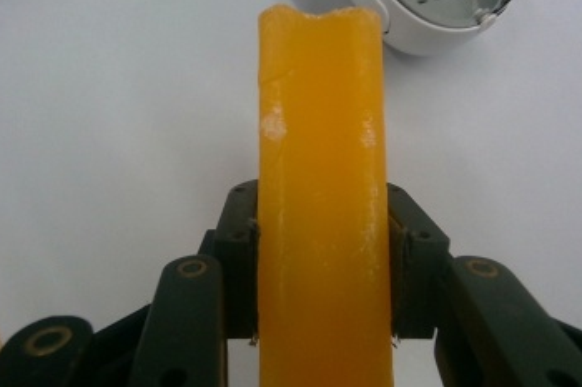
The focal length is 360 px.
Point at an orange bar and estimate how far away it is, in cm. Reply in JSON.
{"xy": [321, 191], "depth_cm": 8.1}
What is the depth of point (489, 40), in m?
0.23
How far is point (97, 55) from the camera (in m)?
0.22
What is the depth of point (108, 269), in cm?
19.6
